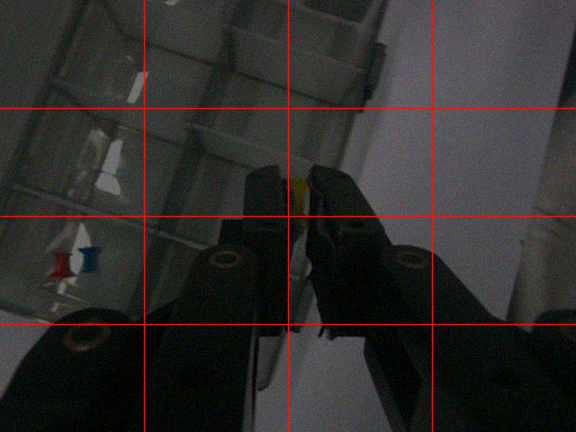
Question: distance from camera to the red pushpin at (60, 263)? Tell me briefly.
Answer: About 0.188 meters.

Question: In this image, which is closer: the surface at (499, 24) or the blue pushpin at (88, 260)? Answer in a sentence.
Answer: The blue pushpin at (88, 260) is nearer the lens.

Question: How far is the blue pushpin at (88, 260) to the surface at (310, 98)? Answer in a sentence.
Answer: I get 0.145 meters.

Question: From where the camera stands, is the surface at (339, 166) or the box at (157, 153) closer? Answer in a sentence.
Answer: The surface at (339, 166) is closer to the camera.

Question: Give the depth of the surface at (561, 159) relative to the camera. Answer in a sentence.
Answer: It's roughly 0.261 meters from the lens.

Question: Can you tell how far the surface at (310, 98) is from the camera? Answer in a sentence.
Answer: It's 0.215 meters away.

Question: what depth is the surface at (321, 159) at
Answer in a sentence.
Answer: I'd estimate 0.213 meters.

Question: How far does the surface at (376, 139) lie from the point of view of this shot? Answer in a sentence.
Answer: It's 0.218 meters away.

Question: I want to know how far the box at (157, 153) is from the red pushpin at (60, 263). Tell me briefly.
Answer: Just about 0.074 meters.

